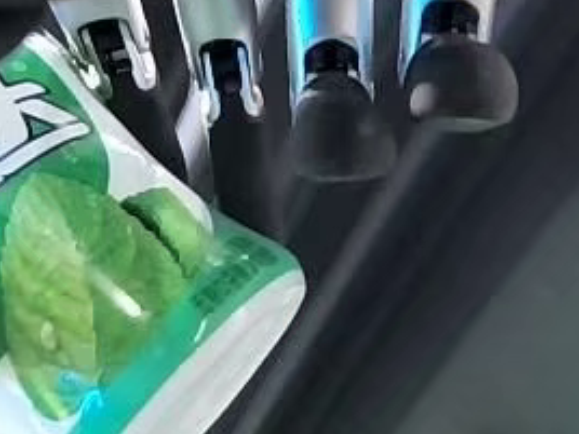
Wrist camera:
Judge whether the spot at [562, 419] lies more than 1 meter away from the camera. -> nope
camera-to-spot at [456, 143] minus camera-to-spot at [264, 204]? Roughly is fine. -> approx. 0.32 meters
Measure how far the spot at [195, 318] and the spot at [264, 204] are from each other. Roughly is fine. -> approx. 0.05 meters
How far back from the lens is the spot at [368, 419]? Roughly is fine. -> approx. 0.62 meters
Tell me the distance from the camera to the spot at [195, 318]. Roughly is fine. -> approx. 0.12 meters
Range to the spot at [450, 48]? Roughly is fine. -> approx. 0.13 meters
